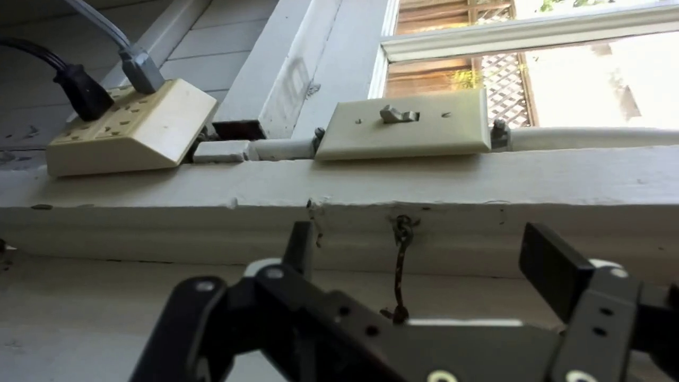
From the camera's viewpoint, is the light switch @ (403, 124) closer in than the surface at (651, 21)? Yes
From the camera's viewpoint, is the hook @ (399, 270) closer in than the surface at (33, 64)? Yes
From the camera's viewpoint, is the surface at (51, 45) closer in than the surface at (66, 220)? No
From the camera's viewpoint, is the surface at (555, 305) closer in than the surface at (607, 152)? Yes
Let me check the distance from the surface at (116, 319) to the hook @ (399, 270). 8.5 in
I'd like the distance from the camera to the surface at (116, 319). 11.4 in
The surface at (651, 21) to the light switch @ (403, 124), how far? 11.9 in
Distance between the surface at (607, 152) and the surface at (66, 220) please 15.1 in
